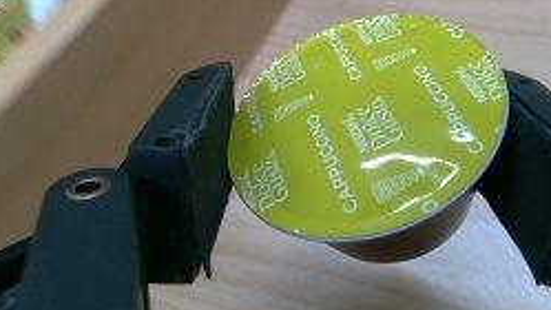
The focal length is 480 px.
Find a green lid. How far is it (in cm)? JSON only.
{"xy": [372, 114], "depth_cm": 7.7}
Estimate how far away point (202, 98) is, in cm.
7.9
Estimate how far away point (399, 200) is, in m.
0.07
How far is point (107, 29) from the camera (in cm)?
13.2
